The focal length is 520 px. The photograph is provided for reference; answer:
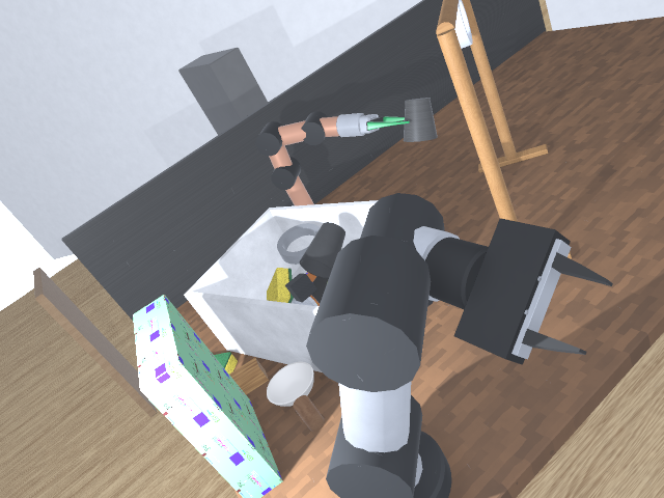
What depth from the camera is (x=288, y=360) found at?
100.3 centimetres

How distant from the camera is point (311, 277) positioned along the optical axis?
42.90 inches

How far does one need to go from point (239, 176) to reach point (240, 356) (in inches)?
20.89

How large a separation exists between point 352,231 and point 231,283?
0.952 feet

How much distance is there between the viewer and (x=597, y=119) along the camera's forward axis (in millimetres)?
1228

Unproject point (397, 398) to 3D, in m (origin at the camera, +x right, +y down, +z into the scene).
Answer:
(0.069, 0.158, 0.547)

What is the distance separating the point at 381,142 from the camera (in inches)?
64.09

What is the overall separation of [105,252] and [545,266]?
111.0 centimetres

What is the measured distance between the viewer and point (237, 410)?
31.99 inches

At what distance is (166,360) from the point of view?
2.245 ft

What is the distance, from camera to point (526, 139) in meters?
1.303

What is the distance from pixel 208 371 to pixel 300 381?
0.723ft

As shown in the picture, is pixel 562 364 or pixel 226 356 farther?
pixel 226 356

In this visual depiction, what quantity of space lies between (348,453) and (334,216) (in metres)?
0.590

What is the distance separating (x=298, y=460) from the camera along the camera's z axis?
819 mm

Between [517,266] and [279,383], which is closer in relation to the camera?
[517,266]

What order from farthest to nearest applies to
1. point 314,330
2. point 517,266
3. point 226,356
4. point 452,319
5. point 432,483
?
point 226,356 > point 452,319 > point 432,483 > point 517,266 > point 314,330

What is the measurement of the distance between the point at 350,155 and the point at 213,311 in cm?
73.7

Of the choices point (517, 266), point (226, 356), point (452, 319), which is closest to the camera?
point (517, 266)

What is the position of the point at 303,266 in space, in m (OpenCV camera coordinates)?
(-0.056, 0.034, 1.027)

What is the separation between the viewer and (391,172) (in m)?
1.499

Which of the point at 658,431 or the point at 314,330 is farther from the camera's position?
the point at 658,431

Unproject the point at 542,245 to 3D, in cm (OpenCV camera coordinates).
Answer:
(20.0, -0.3, 49.4)
